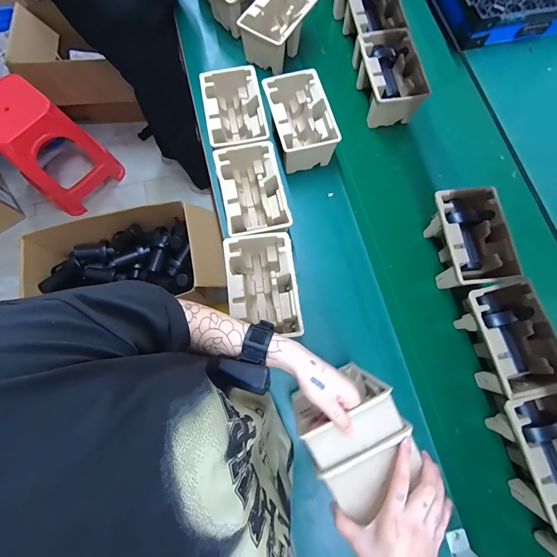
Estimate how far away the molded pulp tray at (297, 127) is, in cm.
74.4
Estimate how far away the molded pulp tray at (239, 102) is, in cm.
74.2
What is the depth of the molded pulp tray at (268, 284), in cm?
63.2
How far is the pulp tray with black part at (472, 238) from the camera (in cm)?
67.5
